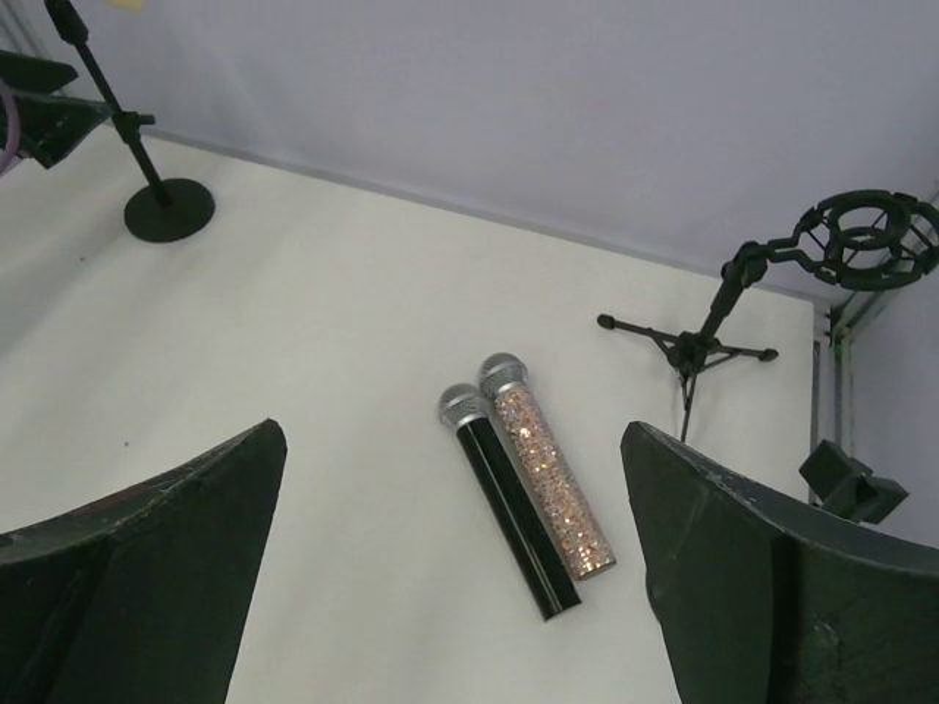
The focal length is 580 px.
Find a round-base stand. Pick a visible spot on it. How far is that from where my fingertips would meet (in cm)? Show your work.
Where the fingertips would meet: pixel (455, 435), depth ≈ 14.9 cm
Round-base stand: pixel (151, 223), depth ≈ 74.0 cm
Ahead = object depth - fingertip depth = 74.0 - 14.9 = 59.1 cm
Right of the fingertips ≈ -40.9 cm
Down from the fingertips ≈ -19.3 cm
Distance = √(ahead² + right² + down²) = √(59.1² + (-40.9)² + (-19.3)²) = 74.4 cm
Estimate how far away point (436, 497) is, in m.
0.542
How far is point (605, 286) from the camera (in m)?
0.696
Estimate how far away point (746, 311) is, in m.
0.674
